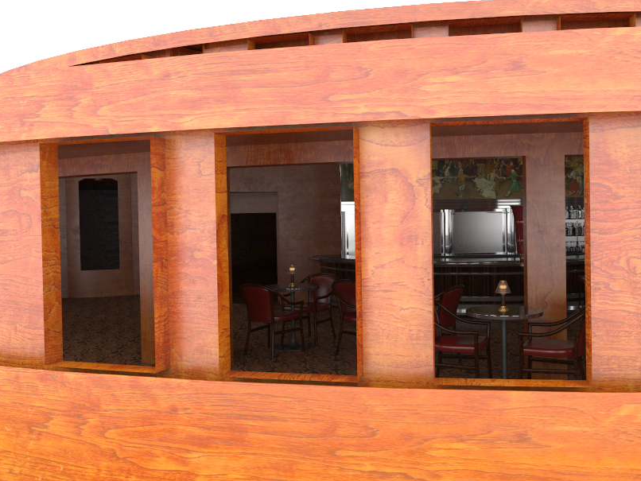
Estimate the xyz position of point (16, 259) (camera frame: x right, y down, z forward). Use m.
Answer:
(-2.08, 0.13, 4.94)

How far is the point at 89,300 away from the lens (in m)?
13.6

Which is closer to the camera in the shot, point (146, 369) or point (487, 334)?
point (146, 369)

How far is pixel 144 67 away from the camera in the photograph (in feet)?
13.9

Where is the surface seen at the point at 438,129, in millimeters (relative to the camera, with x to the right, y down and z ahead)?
(992, -928, 5865)

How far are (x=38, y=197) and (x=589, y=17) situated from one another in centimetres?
492

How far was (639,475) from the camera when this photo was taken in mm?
3638

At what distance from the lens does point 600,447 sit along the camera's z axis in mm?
3655

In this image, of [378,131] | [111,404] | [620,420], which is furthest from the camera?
[111,404]

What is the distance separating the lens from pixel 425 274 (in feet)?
13.2

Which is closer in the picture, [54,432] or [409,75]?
[409,75]

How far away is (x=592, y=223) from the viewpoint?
3.82 m

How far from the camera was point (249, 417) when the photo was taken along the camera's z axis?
4102 mm

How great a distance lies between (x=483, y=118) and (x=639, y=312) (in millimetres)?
1375

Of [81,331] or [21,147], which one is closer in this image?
[21,147]

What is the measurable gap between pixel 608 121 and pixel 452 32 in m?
3.48

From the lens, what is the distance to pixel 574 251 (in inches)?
618

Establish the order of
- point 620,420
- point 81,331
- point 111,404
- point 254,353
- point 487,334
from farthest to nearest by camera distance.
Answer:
point 81,331
point 254,353
point 487,334
point 111,404
point 620,420

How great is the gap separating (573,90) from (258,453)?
266cm

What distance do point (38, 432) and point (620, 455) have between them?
3515 millimetres

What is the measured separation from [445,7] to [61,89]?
3.60 metres

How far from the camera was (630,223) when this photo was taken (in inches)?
149

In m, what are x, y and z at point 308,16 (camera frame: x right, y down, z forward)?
(-0.12, -2.17, 6.79)
